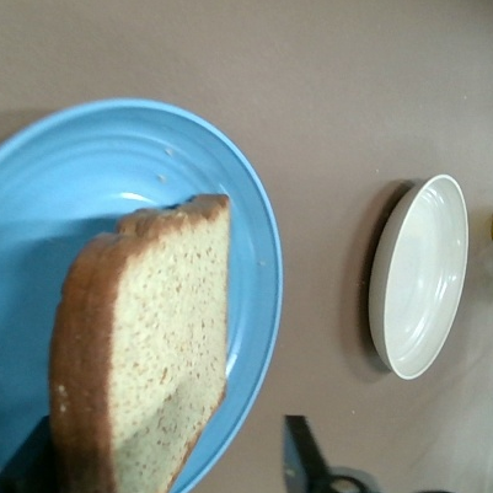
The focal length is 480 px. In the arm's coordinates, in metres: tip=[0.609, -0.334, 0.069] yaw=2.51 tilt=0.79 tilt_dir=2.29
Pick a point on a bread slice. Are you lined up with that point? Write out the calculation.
Bread slice: at (145, 353)
Spot straight below the gripper: (175, 433)
Offset right in the image ≈ -0.018 m
Offset up in the image ≈ 0.040 m
Image right, in the arm's axes = (cos(yaw), sin(yaw)) = (cos(2.51), sin(2.51)) = (-0.807, 0.590)
Image up, in the arm's axes = (-sin(yaw), cos(yaw)) = (-0.590, -0.807)
Move = offset right · image right + offset up · image up = -0.018 · (-0.807, 0.590) + 0.040 · (-0.590, -0.807) = (-0.009, -0.043) m
Target = tip + move = (0.609, -0.334) + (-0.009, -0.043) = (0.600, -0.377) m
Distance to move = √((-0.009)² + (-0.043)²) = 0.044 m
Lined up (within 0.02 m)? 0.044 ≥ 0.02, so no
